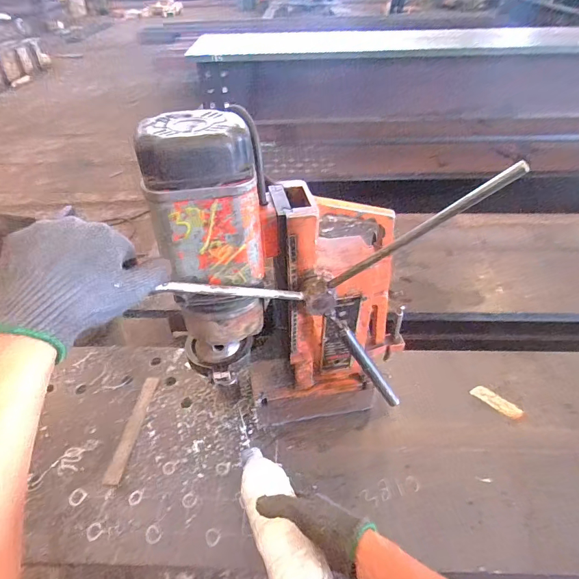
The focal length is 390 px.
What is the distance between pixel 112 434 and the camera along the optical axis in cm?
78.0

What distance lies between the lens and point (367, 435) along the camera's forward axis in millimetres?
787

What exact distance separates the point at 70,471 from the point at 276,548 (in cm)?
45.6

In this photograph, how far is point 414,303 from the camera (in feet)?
3.77

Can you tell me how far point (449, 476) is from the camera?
715 millimetres

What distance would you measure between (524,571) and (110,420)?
2.543 ft

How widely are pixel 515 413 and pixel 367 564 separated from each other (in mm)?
528

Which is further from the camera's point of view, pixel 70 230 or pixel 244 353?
pixel 244 353

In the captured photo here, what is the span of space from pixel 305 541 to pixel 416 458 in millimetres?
334

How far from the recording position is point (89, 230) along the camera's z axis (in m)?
0.32

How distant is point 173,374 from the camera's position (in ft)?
2.90

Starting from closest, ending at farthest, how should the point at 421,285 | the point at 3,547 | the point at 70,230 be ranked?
the point at 3,547 → the point at 70,230 → the point at 421,285

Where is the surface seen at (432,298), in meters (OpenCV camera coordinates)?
(0.419, 0.025, 1.133)

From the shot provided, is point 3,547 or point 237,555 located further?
point 237,555

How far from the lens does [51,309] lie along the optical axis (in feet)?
0.91

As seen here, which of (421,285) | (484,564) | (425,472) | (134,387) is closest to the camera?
(484,564)

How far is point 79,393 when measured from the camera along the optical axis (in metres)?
0.85

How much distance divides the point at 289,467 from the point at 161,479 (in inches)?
9.31

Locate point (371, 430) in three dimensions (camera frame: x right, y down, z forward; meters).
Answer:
(0.168, 0.289, 0.798)

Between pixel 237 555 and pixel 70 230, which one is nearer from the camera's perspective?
pixel 70 230

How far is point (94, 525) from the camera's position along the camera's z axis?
655 mm

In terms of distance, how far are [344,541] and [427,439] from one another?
0.38m

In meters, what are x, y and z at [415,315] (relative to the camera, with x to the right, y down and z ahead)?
(0.371, 0.076, 1.145)
